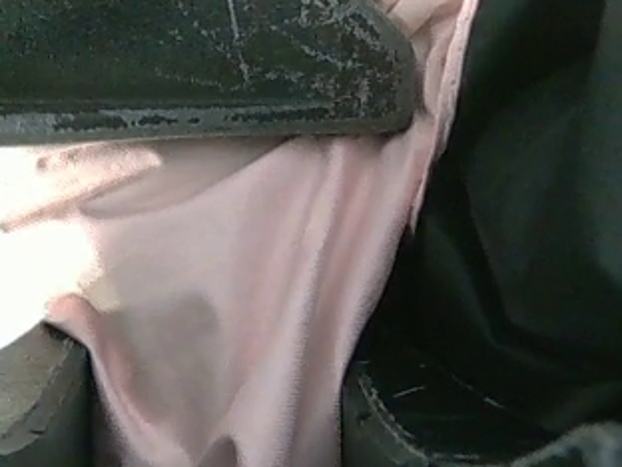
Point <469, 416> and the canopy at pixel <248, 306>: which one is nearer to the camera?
Point <469, 416>.
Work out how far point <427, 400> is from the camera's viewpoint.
98 mm.
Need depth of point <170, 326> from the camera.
112 mm.
